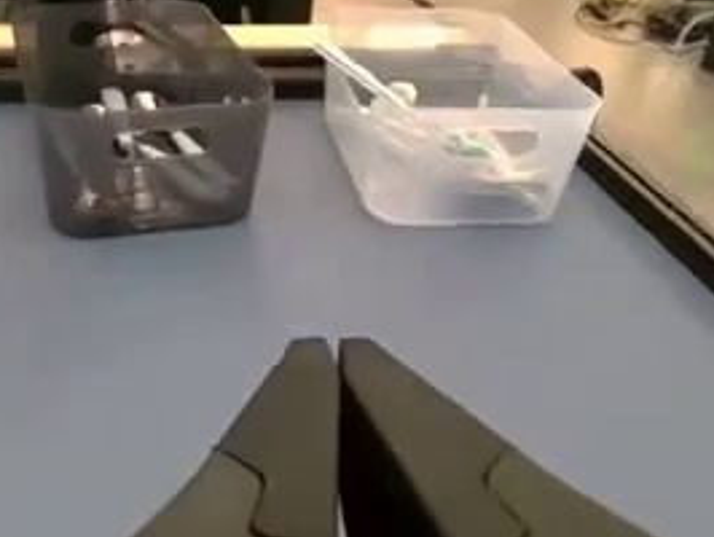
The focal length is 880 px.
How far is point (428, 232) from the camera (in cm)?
54.6
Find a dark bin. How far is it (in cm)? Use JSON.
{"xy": [148, 167], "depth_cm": 49.5}
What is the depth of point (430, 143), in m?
0.516
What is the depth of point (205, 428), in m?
0.389
